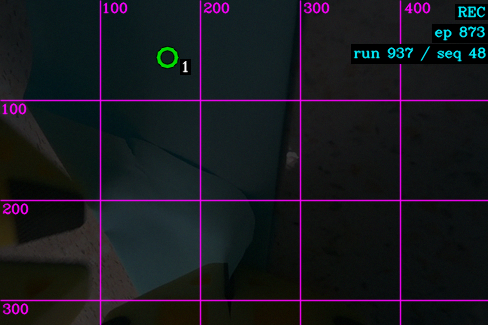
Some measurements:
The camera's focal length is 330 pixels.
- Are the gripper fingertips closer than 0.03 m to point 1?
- no
